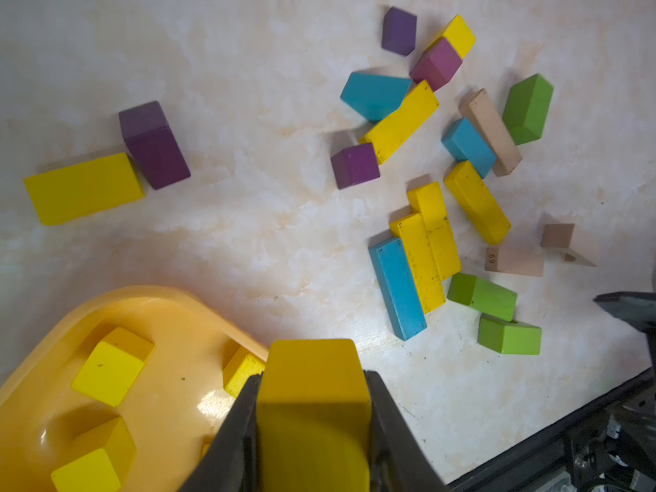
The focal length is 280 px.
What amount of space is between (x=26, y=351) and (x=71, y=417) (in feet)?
0.17

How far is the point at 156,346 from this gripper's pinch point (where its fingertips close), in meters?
0.16

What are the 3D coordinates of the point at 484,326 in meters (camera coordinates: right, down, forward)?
(0.174, 0.083, 0.325)

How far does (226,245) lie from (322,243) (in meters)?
0.08

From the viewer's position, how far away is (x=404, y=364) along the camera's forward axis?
293 mm

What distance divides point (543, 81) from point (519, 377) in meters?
0.32

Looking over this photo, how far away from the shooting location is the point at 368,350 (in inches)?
10.87

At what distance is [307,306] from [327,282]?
28 mm

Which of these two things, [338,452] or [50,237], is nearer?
[338,452]

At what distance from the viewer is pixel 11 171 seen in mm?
165

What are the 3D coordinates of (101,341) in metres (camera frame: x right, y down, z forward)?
(-0.140, 0.055, 0.163)

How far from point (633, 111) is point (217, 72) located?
0.59 meters

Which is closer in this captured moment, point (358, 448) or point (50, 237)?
point (358, 448)

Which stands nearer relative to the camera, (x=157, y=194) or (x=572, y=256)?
(x=157, y=194)

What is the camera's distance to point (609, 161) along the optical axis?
1.374 ft

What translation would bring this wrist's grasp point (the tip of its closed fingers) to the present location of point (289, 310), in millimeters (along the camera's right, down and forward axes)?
(-28, 6, 146)

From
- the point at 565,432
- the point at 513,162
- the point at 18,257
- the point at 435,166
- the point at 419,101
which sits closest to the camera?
the point at 18,257

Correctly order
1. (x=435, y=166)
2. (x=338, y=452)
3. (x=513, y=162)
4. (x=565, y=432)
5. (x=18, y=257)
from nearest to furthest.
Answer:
(x=338, y=452) → (x=18, y=257) → (x=435, y=166) → (x=513, y=162) → (x=565, y=432)

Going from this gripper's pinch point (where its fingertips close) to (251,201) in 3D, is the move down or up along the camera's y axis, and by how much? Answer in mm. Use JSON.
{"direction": "up", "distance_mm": 82}

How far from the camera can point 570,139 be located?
385mm

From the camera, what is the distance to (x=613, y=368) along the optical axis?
1.417ft

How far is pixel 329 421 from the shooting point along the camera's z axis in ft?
0.24

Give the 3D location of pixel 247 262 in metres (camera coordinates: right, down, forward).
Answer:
(-0.068, 0.012, 0.227)

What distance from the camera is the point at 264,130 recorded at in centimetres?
22.9

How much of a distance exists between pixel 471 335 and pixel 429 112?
0.23m

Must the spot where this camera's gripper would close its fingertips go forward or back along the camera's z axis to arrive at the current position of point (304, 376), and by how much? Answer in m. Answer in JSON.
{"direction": "back", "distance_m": 0.017}

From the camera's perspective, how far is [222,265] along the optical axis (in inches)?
8.65
